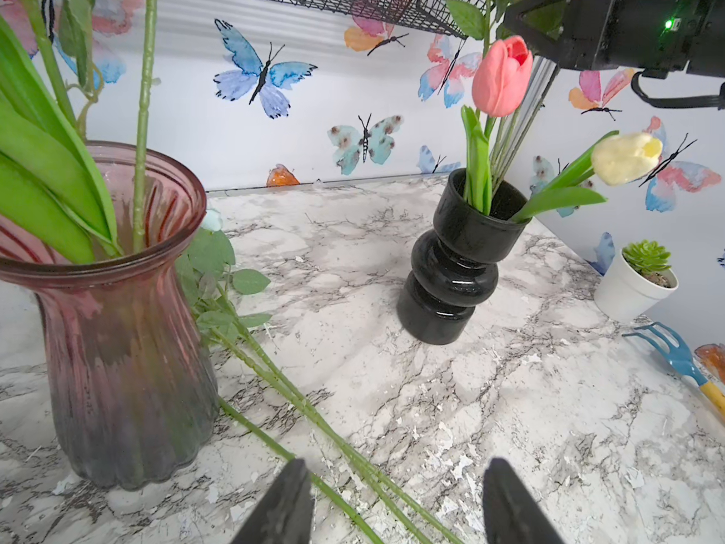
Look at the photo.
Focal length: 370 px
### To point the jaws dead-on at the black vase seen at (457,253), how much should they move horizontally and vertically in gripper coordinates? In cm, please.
7.1 cm to the right, 8.1 cm down.

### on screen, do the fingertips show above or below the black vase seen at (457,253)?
Below.

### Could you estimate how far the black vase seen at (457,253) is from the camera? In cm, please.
39.0 cm.

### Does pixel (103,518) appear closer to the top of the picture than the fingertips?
No.

